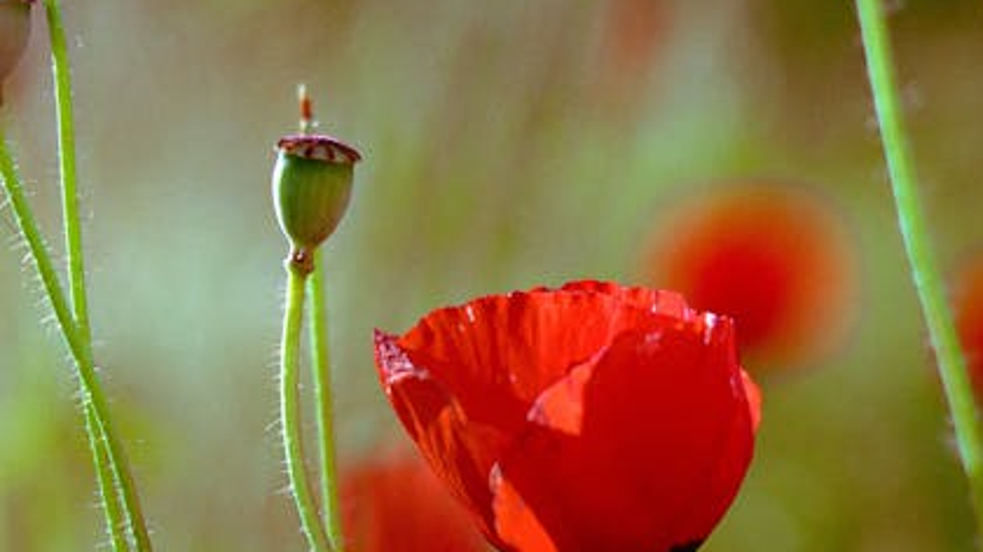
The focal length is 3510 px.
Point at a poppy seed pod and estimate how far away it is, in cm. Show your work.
Pixel: (312, 188)
Opposite edges: (303, 249), (319, 136)
Apparent size = sqrt((319 - 303)**2 + (249 - 136)**2) = 114 px
True size ~ 1.5 cm
Distance from the camera = focal length * true size / apparent size = 3510 * 1.5 / 114 = 46.2 cm
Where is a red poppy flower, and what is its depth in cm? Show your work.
Pixel: (581, 422)
Opposite edges: (380, 361), (745, 468)
Apparent size = sqrt((745 - 380)**2 + (468 - 361)**2) = 380 px
True size ~ 5.2 cm
Distance from the camera = focal length * true size / apparent size = 3510 * 5.2 / 380 = 48.0 cm
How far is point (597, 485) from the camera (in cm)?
47.7
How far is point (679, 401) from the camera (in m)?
0.482
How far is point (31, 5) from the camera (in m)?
0.482
